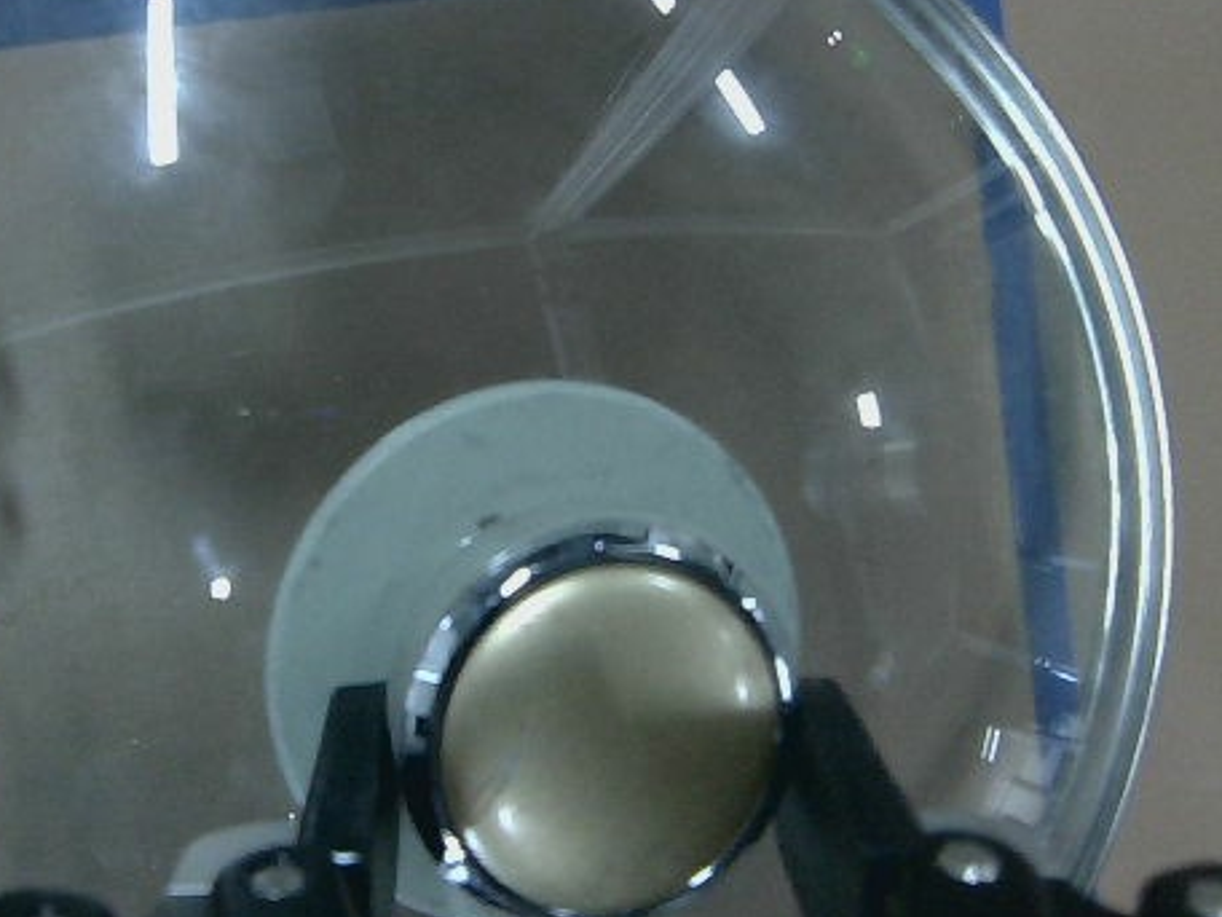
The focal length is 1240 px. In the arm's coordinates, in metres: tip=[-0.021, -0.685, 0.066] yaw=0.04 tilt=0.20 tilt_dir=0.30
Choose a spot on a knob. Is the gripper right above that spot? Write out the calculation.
Knob: at (601, 725)
Spot straight below the gripper: (580, 757)
Offset right in the image ≈ -0.005 m
Offset up in the image ≈ 0.015 m
Image right, in the arm's axes = (cos(yaw), sin(yaw)) = (cos(0.04), sin(0.04)) = (0.999, 0.040)
Image up, in the arm's axes = (-sin(yaw), cos(yaw)) = (-0.040, 0.999)
Move = offset right × image right + offset up × image up = -0.005 × (0.999, 0.040) + 0.015 × (-0.040, 0.999) = (-0.006, 0.015) m
New position = tip + move = (-0.021, -0.685) + (-0.006, 0.015) = (-0.027, -0.670) m
Length of the move = √((-0.006)² + 0.015²) = 0.016 m
Lined up (within 0.02 m)? 0.016 < 0.02, so yes
